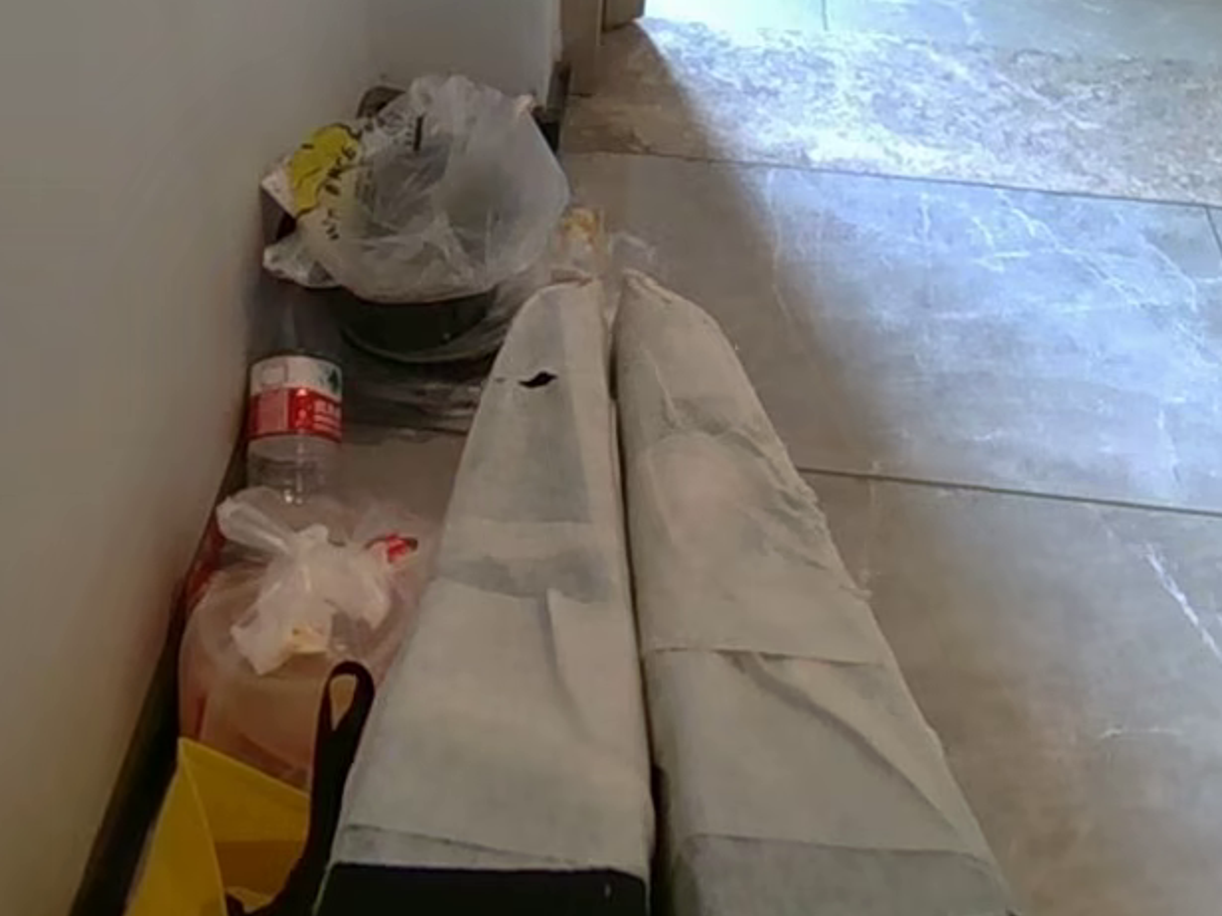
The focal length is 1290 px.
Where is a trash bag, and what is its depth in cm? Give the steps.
Pixel: (424, 189)
Edges: (267, 193), (567, 186)
Size in the image = √((567 - 267)² + (193 - 186)²) = 300 px
Real size ≈ 21.3 cm
Distance from the camera = focal length · real size / size in the image = 1290 · 21.3 / 300 = 91.6 cm
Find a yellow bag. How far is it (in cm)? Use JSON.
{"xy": [229, 879], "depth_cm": 55.3}
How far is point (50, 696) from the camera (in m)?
0.65
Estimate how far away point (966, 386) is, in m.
1.05
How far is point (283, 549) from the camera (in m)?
0.75
